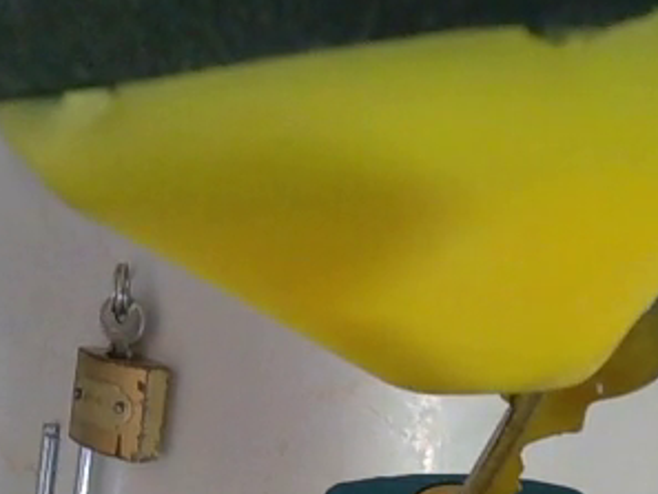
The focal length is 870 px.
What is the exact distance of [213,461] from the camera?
230 mm

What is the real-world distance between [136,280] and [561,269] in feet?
0.723

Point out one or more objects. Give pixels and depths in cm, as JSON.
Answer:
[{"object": "key", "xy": [501, 453], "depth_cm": 7.0}]

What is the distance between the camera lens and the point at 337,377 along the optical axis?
209mm

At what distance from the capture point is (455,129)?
0.035 metres

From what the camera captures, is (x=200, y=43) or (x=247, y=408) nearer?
(x=200, y=43)

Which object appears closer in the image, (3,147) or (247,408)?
(247,408)

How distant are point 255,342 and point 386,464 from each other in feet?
0.158

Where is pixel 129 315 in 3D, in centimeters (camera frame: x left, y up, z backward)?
(5.3, -1.9, -24.3)

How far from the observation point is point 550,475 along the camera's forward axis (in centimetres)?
17.5

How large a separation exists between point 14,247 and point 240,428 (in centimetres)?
10.4

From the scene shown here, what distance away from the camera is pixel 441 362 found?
5.5 centimetres

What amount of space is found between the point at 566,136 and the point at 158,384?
0.693ft

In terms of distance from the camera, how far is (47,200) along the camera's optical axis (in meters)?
0.277

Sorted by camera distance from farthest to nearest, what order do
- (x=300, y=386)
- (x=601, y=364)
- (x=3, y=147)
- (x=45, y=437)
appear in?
(x=3, y=147)
(x=45, y=437)
(x=300, y=386)
(x=601, y=364)

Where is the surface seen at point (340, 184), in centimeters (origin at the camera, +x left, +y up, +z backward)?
(-0.1, 0.3, -3.8)

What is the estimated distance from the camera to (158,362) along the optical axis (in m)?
0.243

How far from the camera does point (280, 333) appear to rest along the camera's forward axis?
22.0cm
